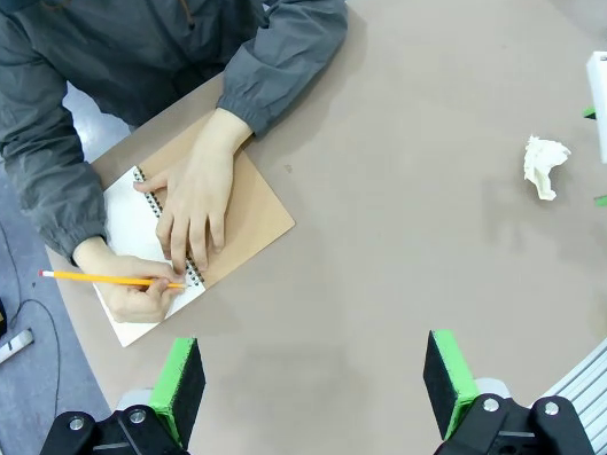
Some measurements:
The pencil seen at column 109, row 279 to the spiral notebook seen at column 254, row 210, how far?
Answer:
Going straight from the pencil seen at column 109, row 279 to the spiral notebook seen at column 254, row 210 covers 7.8 inches.
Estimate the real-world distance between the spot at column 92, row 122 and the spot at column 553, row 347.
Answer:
The spot at column 92, row 122 and the spot at column 553, row 347 are 70.3 inches apart.
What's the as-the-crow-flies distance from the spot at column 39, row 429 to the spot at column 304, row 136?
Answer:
From the spot at column 39, row 429 to the spot at column 304, row 136 it is 67.2 inches.
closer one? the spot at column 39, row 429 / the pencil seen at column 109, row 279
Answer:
Between the spot at column 39, row 429 and the pencil seen at column 109, row 279, the one more in the foreground is the pencil seen at column 109, row 279.
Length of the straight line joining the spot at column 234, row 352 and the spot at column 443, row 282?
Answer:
The spot at column 234, row 352 and the spot at column 443, row 282 are 10.1 inches apart.
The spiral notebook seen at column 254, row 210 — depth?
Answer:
The camera sees the spiral notebook seen at column 254, row 210 at a depth of 20.1 inches.
